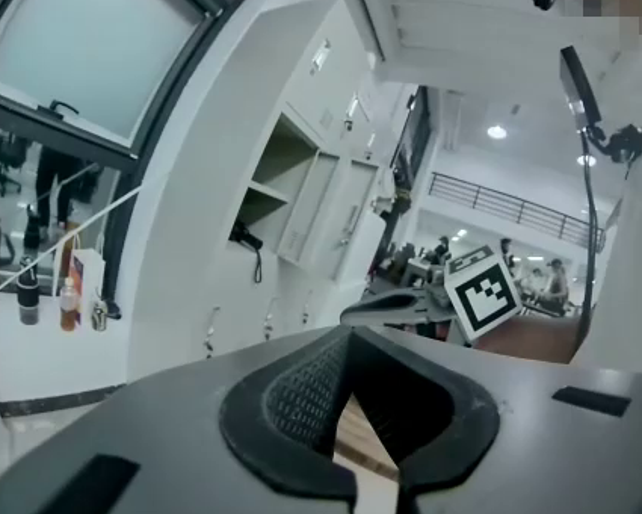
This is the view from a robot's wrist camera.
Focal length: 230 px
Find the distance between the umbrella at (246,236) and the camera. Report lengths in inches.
The camera is 29.8 in from the umbrella at (246,236).
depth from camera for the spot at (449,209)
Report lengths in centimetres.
570.5 cm, roughly.
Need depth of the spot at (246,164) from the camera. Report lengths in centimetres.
Looks like 55.5 cm.
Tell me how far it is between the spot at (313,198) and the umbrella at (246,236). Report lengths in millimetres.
My estimate is 263 mm.
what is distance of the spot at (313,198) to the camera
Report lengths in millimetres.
782 mm or so.
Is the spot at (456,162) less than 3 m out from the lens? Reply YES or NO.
NO.
